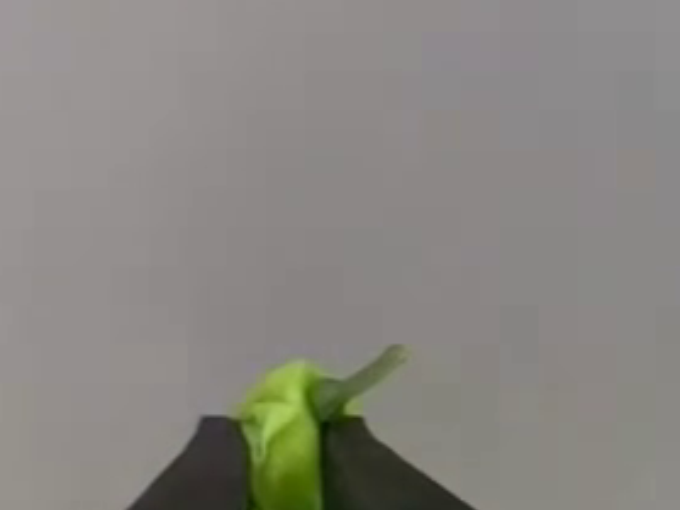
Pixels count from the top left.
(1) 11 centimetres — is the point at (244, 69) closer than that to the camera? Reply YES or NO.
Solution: NO.
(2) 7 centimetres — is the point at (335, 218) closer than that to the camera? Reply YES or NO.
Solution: NO.
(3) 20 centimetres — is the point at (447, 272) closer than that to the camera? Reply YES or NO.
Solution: YES.
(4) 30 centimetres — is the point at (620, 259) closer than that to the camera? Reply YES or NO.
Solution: YES.
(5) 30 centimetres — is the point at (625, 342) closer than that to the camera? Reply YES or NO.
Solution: YES.
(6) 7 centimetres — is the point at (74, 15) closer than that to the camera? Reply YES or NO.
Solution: NO.
